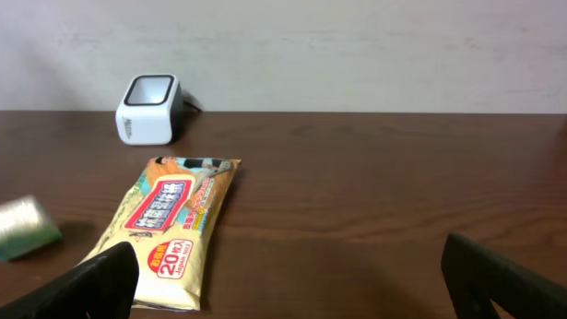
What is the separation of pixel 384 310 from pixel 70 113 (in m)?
0.69

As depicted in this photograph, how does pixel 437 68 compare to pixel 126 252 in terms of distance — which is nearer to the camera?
pixel 126 252

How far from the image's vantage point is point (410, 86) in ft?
1.86

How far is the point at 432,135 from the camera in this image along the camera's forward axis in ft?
1.67

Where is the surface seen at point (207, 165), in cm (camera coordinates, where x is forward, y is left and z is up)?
(36.0, 9.1, -0.7)

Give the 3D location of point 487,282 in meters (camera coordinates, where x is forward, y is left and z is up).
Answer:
(0.075, -0.051, -0.031)

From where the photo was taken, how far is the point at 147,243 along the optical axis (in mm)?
262

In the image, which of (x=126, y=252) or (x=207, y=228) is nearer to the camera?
(x=126, y=252)

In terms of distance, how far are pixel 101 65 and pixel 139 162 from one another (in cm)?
26.1

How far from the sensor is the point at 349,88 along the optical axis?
1.890 feet

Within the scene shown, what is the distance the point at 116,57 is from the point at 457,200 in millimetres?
619

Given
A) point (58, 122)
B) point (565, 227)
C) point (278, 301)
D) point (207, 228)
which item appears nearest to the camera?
point (278, 301)

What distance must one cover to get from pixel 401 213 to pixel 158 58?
1.646 ft

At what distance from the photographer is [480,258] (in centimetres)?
7.8

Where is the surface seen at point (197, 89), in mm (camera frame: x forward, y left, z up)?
(591, 170, 138)

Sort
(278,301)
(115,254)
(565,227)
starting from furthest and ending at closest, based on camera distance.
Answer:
1. (565,227)
2. (278,301)
3. (115,254)

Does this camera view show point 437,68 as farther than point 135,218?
Yes

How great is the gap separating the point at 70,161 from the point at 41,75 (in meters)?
0.27

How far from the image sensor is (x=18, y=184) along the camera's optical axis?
410 mm

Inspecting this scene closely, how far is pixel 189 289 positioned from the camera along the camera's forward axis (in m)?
0.24

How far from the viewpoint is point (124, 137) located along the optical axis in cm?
48.3

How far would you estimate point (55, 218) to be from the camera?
0.35 m

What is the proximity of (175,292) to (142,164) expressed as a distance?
26.8 centimetres
